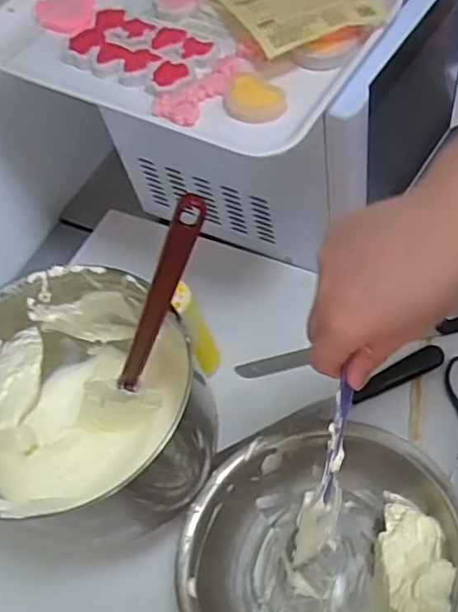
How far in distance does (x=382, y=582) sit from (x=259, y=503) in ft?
0.491

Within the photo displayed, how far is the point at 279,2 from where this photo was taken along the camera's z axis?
0.627 meters

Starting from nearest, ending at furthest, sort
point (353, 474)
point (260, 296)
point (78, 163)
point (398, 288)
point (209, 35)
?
1. point (398, 288)
2. point (353, 474)
3. point (209, 35)
4. point (260, 296)
5. point (78, 163)

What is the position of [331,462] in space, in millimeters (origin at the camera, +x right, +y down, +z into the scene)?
(80, 121, 439)

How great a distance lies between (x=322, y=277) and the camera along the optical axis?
1.199ft

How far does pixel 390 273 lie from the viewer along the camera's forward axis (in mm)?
343

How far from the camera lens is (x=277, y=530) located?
0.587 m

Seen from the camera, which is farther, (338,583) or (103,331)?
(103,331)

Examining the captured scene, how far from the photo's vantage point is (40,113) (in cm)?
77.9

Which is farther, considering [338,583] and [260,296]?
[260,296]

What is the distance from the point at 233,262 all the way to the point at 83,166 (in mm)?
227

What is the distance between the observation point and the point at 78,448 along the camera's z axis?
63.9 cm

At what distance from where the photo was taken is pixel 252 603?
0.546m

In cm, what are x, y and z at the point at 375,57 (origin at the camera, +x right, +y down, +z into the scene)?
(14.6, -23.3, 60.5)

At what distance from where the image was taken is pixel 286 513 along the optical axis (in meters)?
0.597

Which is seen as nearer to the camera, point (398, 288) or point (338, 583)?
point (398, 288)

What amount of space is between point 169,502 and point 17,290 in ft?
0.761

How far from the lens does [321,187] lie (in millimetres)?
675

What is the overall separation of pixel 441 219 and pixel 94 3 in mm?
503

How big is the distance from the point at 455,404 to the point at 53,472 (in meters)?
0.437

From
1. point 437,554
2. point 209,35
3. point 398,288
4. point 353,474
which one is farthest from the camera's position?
point 209,35

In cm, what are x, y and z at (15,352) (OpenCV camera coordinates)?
(-19.9, 5.0, 60.8)

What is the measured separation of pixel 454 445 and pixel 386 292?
0.341 metres
